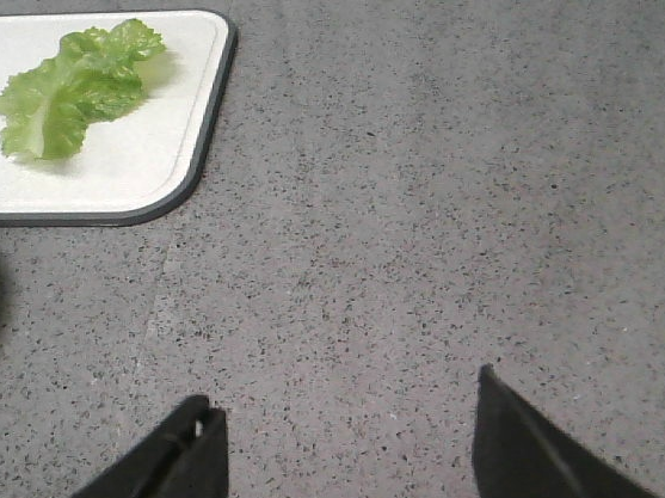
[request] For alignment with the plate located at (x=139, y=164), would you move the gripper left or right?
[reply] left
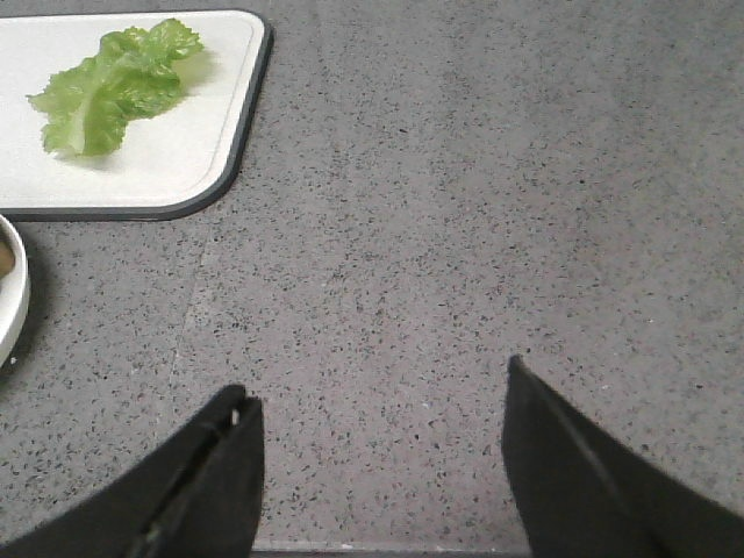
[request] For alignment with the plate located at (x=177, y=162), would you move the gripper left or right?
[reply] left
